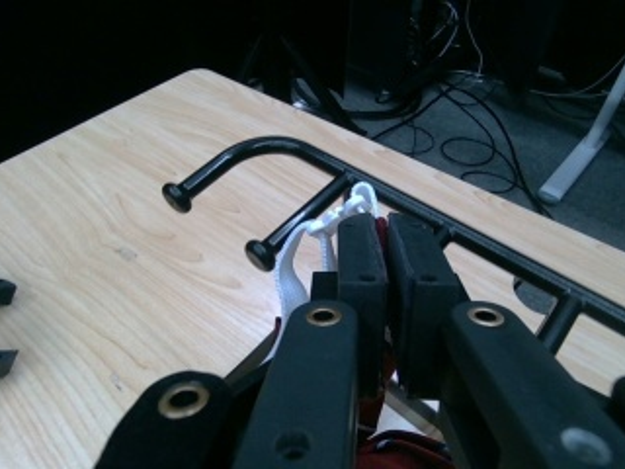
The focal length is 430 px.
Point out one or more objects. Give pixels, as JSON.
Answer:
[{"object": "white strap", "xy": [295, 266]}]

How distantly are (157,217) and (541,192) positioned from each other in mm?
1184

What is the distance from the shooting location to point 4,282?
0.365 m

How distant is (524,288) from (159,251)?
32.9 centimetres

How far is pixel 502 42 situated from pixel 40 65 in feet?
4.793

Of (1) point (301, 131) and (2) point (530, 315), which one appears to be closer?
(2) point (530, 315)

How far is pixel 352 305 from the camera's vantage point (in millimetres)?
77

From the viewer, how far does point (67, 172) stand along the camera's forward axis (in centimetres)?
48.9

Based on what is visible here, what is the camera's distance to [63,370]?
0.330 meters

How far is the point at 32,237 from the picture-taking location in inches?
16.80

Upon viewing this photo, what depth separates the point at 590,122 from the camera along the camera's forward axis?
1511 mm

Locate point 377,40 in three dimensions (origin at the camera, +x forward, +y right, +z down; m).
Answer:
(1.527, 0.240, -0.708)

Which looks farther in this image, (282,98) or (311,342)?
(282,98)

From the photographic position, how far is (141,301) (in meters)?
0.367

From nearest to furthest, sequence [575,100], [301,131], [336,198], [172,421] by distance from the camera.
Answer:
[172,421] → [336,198] → [301,131] → [575,100]

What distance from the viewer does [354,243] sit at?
9.2 centimetres

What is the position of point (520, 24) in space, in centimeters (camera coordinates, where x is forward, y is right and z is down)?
(126.5, 64.7, -65.3)

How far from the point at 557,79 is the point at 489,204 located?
5.268 ft
